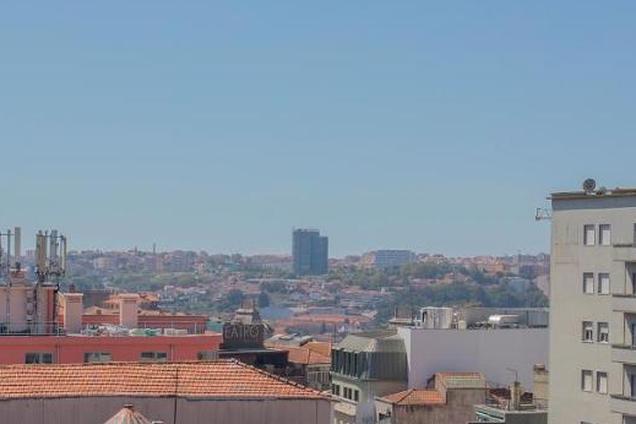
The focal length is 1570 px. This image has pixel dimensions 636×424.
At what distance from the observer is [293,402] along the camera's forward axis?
137 feet

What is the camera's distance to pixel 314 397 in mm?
42066

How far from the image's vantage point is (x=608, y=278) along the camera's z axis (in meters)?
57.9

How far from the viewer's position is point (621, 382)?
5673 centimetres

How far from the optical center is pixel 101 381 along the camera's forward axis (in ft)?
136

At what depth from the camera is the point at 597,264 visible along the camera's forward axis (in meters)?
58.5

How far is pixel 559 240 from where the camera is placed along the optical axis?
6077 cm

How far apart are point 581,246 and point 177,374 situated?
72.0ft

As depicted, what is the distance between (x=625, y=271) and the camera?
186 ft

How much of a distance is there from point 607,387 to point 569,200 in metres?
7.33

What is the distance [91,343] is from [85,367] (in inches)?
1392

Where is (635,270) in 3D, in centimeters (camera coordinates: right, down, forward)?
(1126, 209, 5649)

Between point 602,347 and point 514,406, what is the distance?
52.3 ft

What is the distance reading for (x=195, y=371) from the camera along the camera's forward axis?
142 feet

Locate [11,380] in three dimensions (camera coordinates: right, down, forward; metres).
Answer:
(-7.98, 4.39, 40.42)

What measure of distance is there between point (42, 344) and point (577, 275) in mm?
30058

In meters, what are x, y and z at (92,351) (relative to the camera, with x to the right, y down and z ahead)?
(-11.31, 6.98, 78.10)
